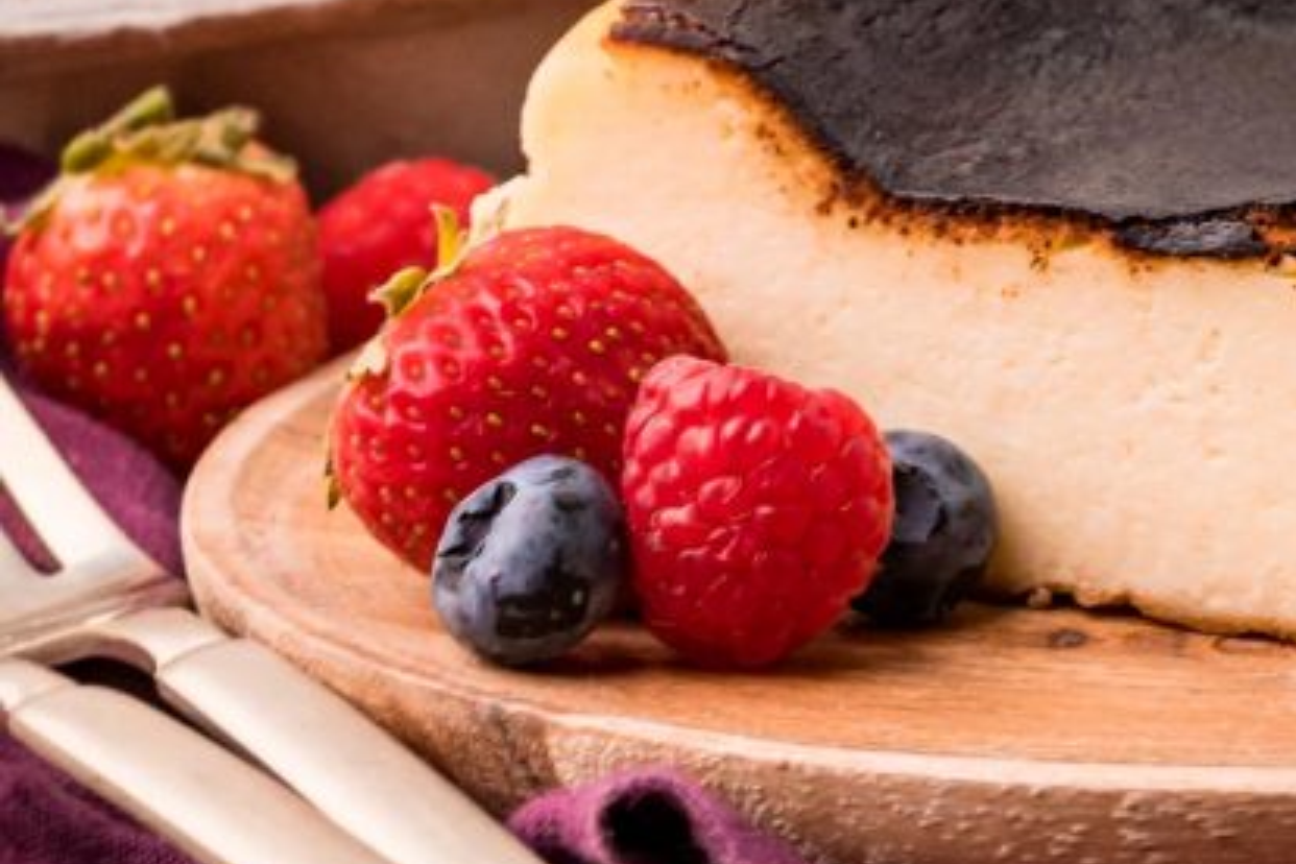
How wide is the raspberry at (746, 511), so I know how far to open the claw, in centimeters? 1.9 cm
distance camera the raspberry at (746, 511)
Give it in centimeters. 45.3 cm
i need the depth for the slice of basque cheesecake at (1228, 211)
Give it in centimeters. 47.0 cm
